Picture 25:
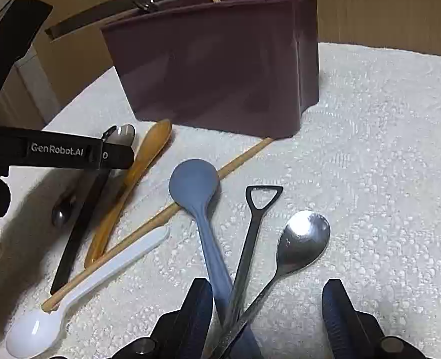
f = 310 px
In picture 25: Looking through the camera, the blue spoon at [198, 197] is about 18.7 cm away.
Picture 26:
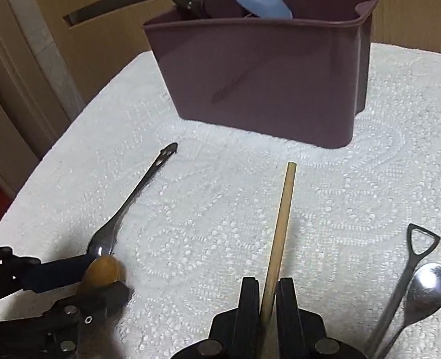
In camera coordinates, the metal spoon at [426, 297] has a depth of 12.8 cm.
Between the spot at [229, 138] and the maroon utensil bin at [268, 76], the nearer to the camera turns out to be the maroon utensil bin at [268, 76].
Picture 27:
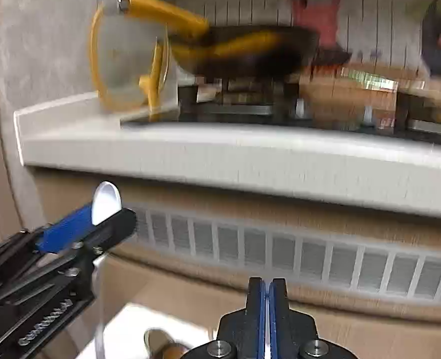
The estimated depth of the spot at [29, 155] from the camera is 51.8 cm.
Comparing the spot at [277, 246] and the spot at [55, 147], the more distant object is the spot at [55, 147].
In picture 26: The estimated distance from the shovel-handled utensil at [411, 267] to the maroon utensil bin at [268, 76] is 16.0 cm.
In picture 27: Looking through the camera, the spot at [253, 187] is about 32.8 cm away.
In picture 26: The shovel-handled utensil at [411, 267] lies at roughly 14.9 cm from the camera.
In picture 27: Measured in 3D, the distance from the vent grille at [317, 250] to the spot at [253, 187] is 11.0 cm.
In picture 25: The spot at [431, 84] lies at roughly 24.7 cm from the camera.
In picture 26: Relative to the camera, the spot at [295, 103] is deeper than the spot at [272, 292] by 9.8 cm.
